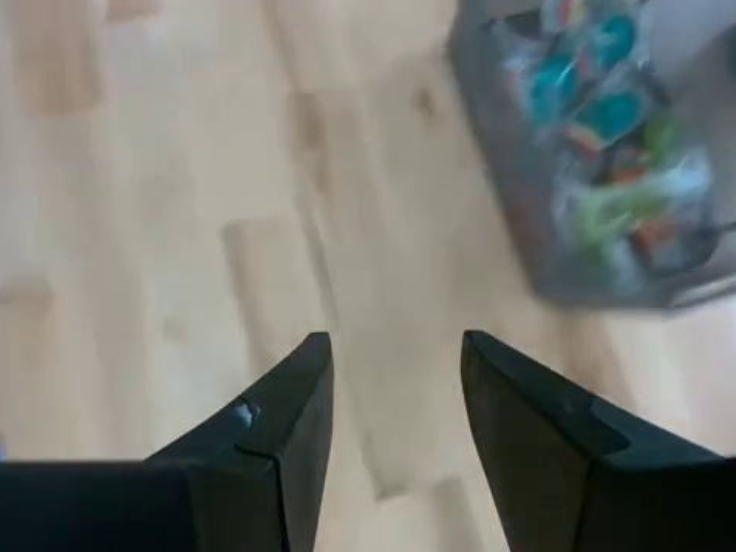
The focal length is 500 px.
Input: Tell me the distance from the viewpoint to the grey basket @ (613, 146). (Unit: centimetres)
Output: 26.5
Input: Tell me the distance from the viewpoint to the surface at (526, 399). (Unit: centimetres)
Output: 7.7
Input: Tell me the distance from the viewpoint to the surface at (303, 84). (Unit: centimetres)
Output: 28.0
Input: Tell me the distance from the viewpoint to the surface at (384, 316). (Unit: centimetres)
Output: 26.4
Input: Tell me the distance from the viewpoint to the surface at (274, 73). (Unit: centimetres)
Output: 27.9
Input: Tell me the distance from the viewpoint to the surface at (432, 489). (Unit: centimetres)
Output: 25.2
